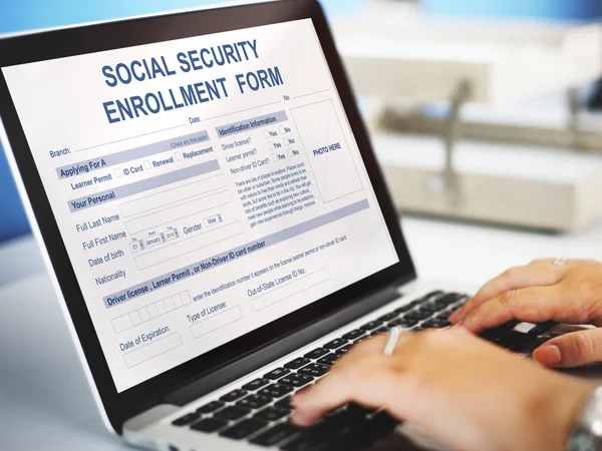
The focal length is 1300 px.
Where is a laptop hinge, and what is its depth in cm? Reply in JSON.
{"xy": [279, 348], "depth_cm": 78.8}
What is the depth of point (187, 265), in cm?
76.6
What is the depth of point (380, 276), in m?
0.876
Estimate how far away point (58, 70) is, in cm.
74.1
